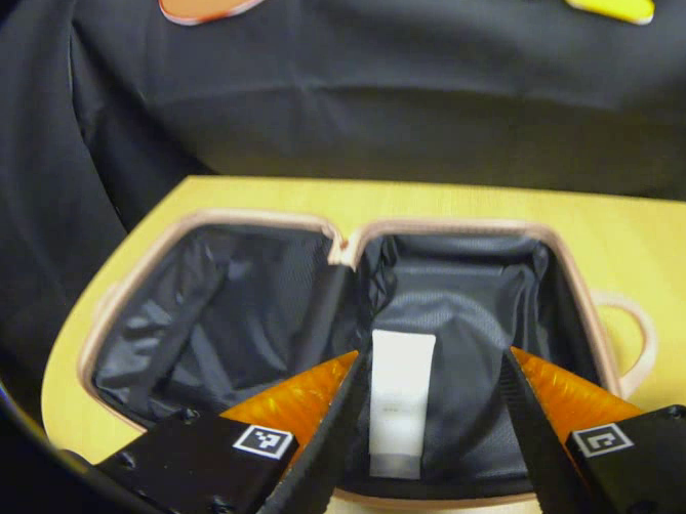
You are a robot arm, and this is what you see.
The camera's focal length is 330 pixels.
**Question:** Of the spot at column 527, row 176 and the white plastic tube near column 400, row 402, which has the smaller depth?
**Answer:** The white plastic tube near column 400, row 402 is in front.

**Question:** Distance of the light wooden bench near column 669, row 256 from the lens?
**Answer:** The camera is 30.3 centimeters from the light wooden bench near column 669, row 256.

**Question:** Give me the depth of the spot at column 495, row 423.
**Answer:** Roughly 22.4 centimeters from the viewpoint.

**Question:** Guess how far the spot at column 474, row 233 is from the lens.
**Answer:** 32.2 centimeters from the camera.

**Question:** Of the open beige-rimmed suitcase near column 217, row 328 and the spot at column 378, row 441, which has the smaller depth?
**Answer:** The spot at column 378, row 441, I think.

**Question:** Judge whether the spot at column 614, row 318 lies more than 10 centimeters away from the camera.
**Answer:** yes

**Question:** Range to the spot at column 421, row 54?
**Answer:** Roughly 33.8 centimeters from the viewpoint.

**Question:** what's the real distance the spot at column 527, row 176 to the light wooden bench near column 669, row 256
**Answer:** Close to 27.6 centimeters.

